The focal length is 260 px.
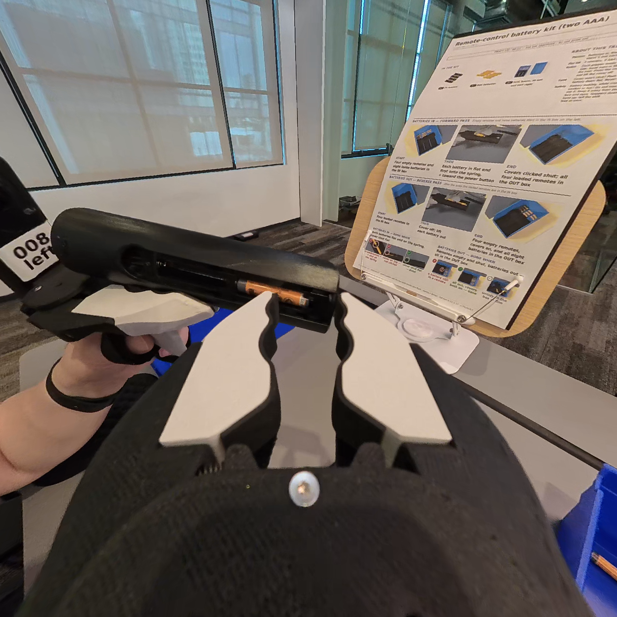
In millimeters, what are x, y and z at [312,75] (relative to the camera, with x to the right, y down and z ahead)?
(40, -2532, 2807)

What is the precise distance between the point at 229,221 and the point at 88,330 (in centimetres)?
324.4

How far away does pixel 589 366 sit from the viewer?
1455 mm

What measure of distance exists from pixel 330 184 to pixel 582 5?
4784 mm

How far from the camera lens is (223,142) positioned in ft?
9.13

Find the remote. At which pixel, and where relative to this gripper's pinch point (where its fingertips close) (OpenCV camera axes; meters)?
[187, 263], offset (-0.070, -0.020, 0.007)

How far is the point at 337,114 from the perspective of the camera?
3137 mm

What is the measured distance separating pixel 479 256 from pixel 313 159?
336.2cm

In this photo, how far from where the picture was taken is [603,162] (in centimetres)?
30.7

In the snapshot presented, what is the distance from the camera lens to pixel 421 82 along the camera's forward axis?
4.55 metres

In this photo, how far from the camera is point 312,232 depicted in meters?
3.45

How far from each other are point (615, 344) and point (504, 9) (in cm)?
548.7

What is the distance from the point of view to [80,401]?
25.8cm

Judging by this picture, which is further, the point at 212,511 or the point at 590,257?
the point at 590,257

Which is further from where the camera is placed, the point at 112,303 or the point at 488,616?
the point at 112,303

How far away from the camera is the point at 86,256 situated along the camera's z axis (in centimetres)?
15.6

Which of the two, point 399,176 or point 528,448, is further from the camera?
point 399,176

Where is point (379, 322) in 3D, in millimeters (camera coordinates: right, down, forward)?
(29, 6, 104)
